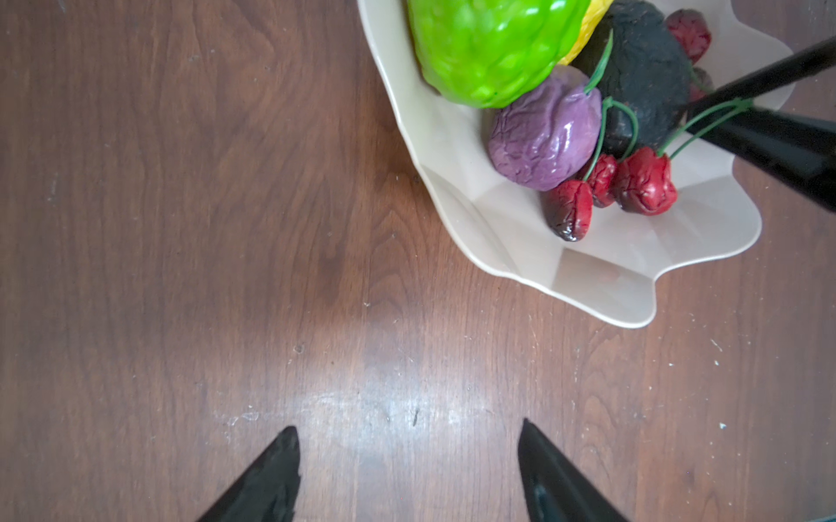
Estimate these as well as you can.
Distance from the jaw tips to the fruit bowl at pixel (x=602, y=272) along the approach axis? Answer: Approximately 8.4 cm.
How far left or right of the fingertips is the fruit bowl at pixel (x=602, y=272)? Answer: 10.9 cm right, more or less.
